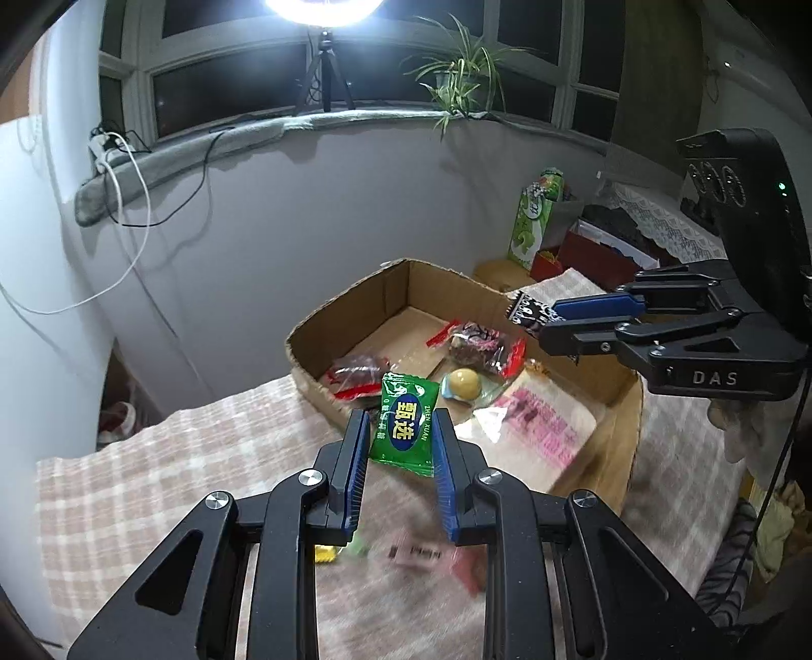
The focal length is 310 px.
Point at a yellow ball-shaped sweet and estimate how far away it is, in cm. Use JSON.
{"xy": [462, 385], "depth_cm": 25.3}
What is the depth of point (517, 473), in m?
0.176
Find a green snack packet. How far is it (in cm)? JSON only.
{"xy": [405, 424], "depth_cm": 11.3}
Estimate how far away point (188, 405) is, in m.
0.682
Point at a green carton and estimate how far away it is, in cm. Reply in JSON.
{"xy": [533, 224], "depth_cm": 81.1}
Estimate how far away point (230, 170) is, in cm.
43.0
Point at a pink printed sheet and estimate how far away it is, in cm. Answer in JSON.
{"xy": [538, 422], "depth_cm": 20.0}
